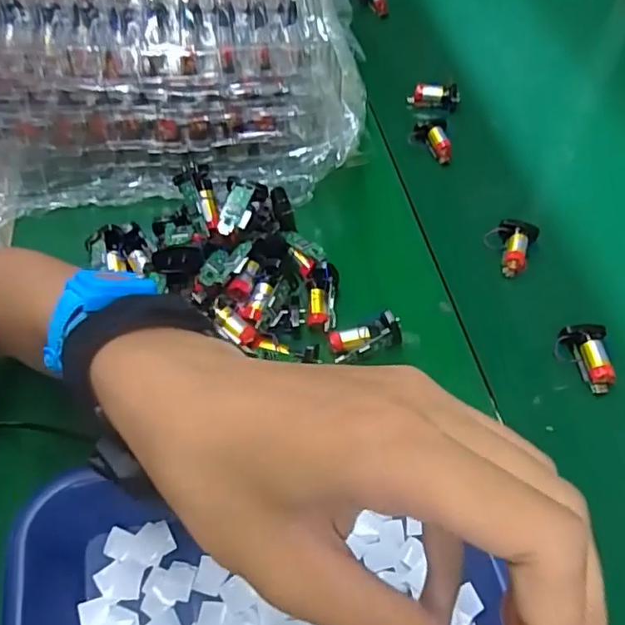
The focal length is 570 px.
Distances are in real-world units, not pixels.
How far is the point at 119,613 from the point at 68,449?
92mm

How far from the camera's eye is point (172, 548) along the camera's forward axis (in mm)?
325

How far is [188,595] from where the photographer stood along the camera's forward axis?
0.310 m

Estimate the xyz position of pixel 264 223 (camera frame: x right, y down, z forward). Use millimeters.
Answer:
(-37, -68, 440)

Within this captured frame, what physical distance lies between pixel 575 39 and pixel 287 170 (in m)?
0.675

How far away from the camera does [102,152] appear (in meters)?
0.474

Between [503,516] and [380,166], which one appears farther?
[380,166]

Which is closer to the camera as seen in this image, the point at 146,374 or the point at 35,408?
the point at 146,374

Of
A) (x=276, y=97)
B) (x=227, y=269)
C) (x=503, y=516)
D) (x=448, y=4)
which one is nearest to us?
(x=503, y=516)

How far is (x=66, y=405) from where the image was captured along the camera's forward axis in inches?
12.44

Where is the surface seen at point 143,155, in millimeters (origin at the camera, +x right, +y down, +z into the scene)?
(-141, -131, 480)

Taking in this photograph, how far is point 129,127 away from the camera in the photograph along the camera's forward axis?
490mm

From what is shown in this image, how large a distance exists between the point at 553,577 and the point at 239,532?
80 mm

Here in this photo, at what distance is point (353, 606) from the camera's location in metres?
0.148

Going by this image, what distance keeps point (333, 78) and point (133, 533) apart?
375 mm

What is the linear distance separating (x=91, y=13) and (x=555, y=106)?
777 millimetres

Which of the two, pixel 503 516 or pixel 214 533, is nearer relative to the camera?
pixel 503 516

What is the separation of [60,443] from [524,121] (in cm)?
95.5

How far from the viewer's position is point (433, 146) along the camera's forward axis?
56.2cm

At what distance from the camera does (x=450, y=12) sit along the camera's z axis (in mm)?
1051

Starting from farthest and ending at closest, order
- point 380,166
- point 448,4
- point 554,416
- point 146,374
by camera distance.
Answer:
point 448,4
point 554,416
point 380,166
point 146,374

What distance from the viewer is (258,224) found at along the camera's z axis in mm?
435

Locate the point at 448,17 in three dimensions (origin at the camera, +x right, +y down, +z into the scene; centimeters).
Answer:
(24.8, -53.8, 105.2)
